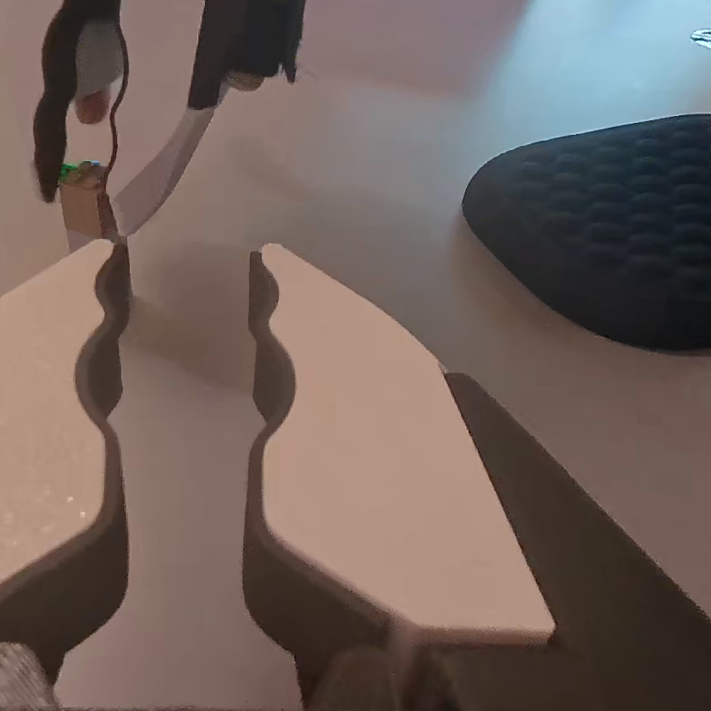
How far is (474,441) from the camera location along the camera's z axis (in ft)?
0.30

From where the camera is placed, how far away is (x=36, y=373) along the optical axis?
0.09 m

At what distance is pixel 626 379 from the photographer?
0.904 feet

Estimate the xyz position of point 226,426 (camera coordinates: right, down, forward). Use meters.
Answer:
(-0.045, 0.023, 0.229)

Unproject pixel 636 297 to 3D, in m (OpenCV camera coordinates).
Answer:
(0.097, -0.024, 0.281)

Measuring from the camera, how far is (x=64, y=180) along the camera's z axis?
20.8 cm

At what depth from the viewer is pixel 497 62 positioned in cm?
45.7

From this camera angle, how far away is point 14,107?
7.71 inches

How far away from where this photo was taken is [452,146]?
376mm

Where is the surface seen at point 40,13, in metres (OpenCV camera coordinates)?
(-0.094, -0.103, 0.181)

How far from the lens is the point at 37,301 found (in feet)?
0.32

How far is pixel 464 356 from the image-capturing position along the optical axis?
0.27 meters

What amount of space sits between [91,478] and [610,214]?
282mm
